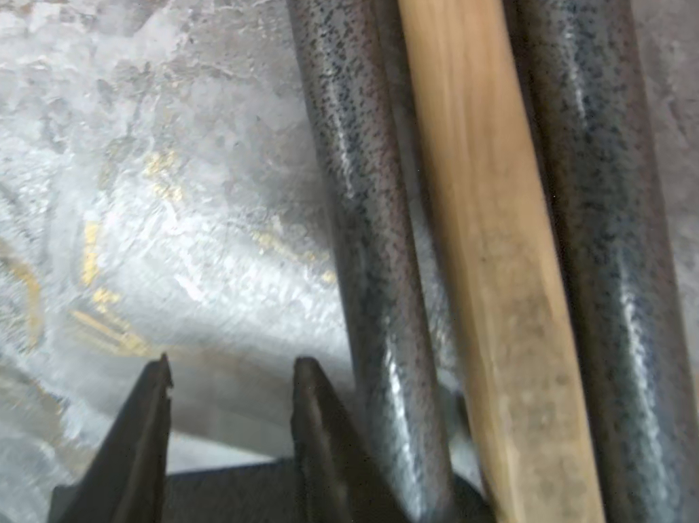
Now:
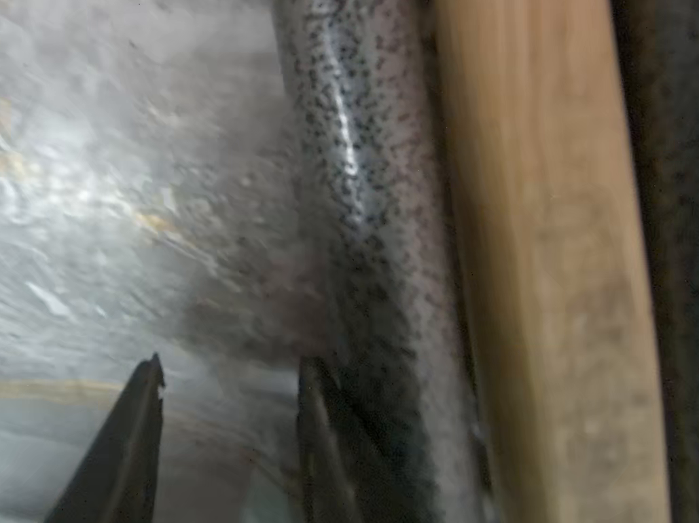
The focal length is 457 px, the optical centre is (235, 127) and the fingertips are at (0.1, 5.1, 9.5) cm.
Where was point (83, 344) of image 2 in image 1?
[211, 322]
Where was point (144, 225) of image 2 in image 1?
[258, 240]
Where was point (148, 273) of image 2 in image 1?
[259, 274]
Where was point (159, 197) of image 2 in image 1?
[270, 221]
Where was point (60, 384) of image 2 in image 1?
[192, 351]
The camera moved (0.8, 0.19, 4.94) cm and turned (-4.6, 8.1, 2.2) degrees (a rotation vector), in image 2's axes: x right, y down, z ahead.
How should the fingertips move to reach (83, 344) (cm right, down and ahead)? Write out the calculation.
Match in image 1: (211, 322)
Lens distortion: small
With the camera's turn undone = (211, 322) rotated by (4.6, -8.1, -2.2) degrees = (154, 285)
Shift in x = 154 - 83 = 71 px
Pixels from centre = 154 - 235 = -81 px
Depth = (focal length × move right - pixels from centre × move ahead) / shift = (457 × 0.8 - (-81) × 4.94) / 71 = (365.6 - (-400.14)) / 71 = 765.74 / 71 = 10.8 cm
Right of the camera ≈ -3.6 cm
Down from the camera ≈ 4.8 cm
From the fingertips = (right, down, depth) - fingertips = (-3.6, 4.8, 10.8) - (0.1, 5.1, 9.5) = (-3.7, -0.3, 1.3) cm
Is that point where the fingertips would close? maybe
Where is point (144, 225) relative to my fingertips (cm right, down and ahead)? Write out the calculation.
Match in image 1: (258, 240)
Lens distortion: small
With the camera's turn undone = (258, 240) rotated by (4.6, -8.1, -2.2) degrees = (197, 202)
Shift in x = 197 - 144 = 53 px
Pixels from centre = 197 - 235 = -38 px
Depth = (focal length × move right - pixels from centre × move ahead) / shift = (457 × 0.8 - (-38) × 4.94) / 53 = (365.6 - (-187.72)) / 53 = 553.32 / 53 = 10.4 cm
Right of the camera ≈ -2.1 cm
Down from the camera ≈ 2.1 cm
From the fingertips = (right, down, depth) - fingertips = (-2.1, 2.1, 10.4) - (0.1, 5.1, 9.5) = (-2.2, -3.0, 0.9) cm
Is that point where the fingertips would close? no
